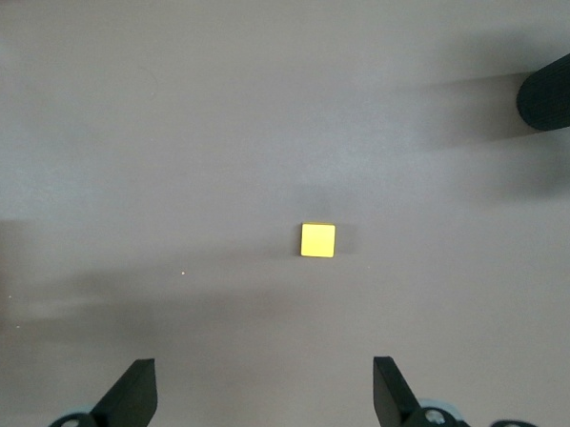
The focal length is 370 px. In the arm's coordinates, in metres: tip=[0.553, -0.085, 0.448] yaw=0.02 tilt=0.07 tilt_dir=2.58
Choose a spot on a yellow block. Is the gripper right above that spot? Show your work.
Yellow block: at (318, 240)
Going straight down, the gripper lands at: (296, 245)
Offset right in the image: about 0.035 m
Offset up in the image: about 0.012 m
Image right, in the arm's axes = (cos(yaw), sin(yaw)) = (cos(0.02), sin(0.02)) = (1.000, 0.020)
Image up, in the arm's axes = (-sin(yaw), cos(yaw)) = (-0.020, 1.000)
Move = offset right * image right + offset up * image up = 0.035 * (1.000, 0.020) + 0.012 * (-0.020, 1.000) = (0.035, 0.013) m
Goal = tip + move = (0.553, -0.085) + (0.035, 0.013) = (0.588, -0.072) m
Length of the move = sqrt(0.035^2 + 0.013^2) = 0.037 m
Lined up (within 0.02 m)? 0.037 >= 0.02, so no
